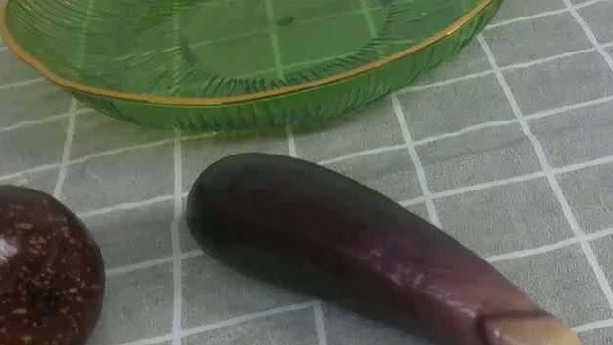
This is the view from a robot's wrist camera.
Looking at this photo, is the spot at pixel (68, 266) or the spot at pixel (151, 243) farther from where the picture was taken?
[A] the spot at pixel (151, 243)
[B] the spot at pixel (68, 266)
A
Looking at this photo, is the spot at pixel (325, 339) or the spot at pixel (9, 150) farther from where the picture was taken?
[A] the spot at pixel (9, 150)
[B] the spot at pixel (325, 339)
A
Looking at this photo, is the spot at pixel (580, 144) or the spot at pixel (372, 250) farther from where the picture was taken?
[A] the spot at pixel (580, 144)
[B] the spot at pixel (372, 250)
A
